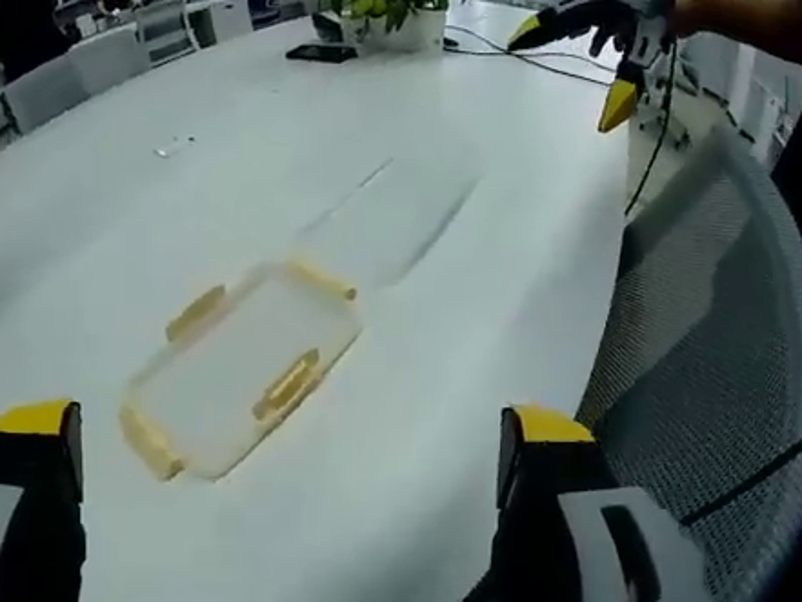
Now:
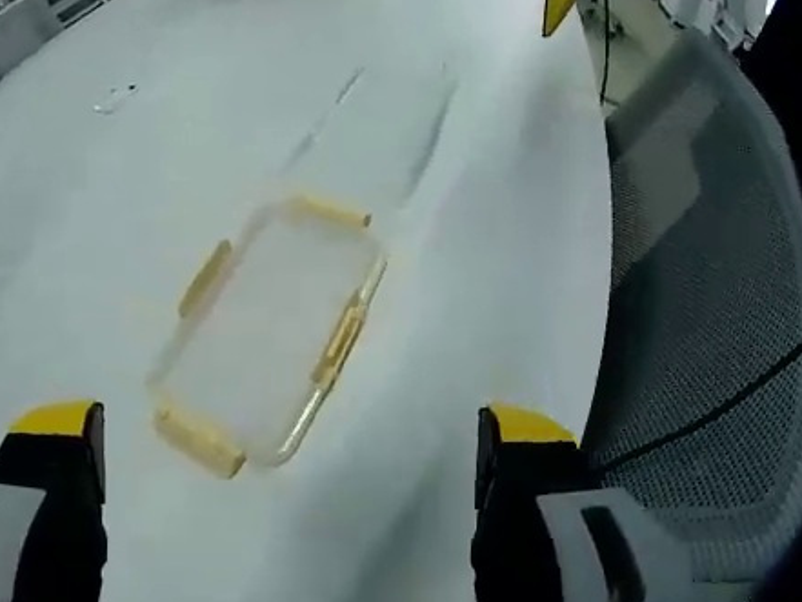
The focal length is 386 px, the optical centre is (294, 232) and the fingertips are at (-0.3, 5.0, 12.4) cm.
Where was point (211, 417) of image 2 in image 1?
[166, 426]
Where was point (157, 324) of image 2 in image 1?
[148, 342]
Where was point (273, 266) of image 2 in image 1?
[258, 316]
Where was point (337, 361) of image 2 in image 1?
[283, 405]
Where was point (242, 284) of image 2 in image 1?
[231, 328]
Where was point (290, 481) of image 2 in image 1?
[220, 495]
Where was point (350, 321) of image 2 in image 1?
[300, 373]
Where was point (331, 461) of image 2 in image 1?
[257, 489]
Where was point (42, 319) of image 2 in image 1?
[56, 319]
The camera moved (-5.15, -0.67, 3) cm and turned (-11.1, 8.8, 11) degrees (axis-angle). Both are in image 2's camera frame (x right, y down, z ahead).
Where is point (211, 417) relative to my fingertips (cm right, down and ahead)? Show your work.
Same point in image 1: (166, 426)
Lens distortion: large, but it has little effect on this depth
Without the rotation = (166, 426) rotated by (11.1, -8.8, -11) degrees = (143, 373)
Shift in x = 143 - 211 = -68 px
Pixels from centre = 143 - 294 = -151 px
Depth = (focal length * move right - pixels from centre * move ahead) / shift = (386 * (-5.15) - (-151) * 3) / (-68) = (-1987.9 - (-453)) / (-68) = -1534.9 / (-68) = 22.6 cm
Right of the camera ≈ -5.4 cm
Down from the camera ≈ 12.0 cm
From the fingertips = (right, down, depth) - fingertips = (-5.4, 12.0, 22.6) - (-0.3, 5.0, 12.4) = (-5.1, 7.0, 10.2) cm
Between the fingers? no
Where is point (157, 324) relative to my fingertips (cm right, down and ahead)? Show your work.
Same point in image 1: (148, 342)
Lens distortion: small
Without the rotation = (148, 342) rotated by (11.1, -8.8, -11) degrees = (102, 301)
Shift in x = 102 - 157 = -55 px
Pixels from centre = 102 - 294 = -192 px
Depth = (focal length * move right - pixels from centre * move ahead) / shift = (386 * (-5.15) - (-192) * 3) / (-55) = (-1987.9 - (-576)) / (-55) = -1411.9 / (-55) = 25.7 cm
Right of the camera ≈ -9.8 cm
Down from the camera ≈ 6.5 cm
From the fingertips = (right, down, depth) - fingertips = (-9.8, 6.5, 25.7) - (-0.3, 5.0, 12.4) = (-9.5, 1.5, 13.3) cm
Between the fingers? no
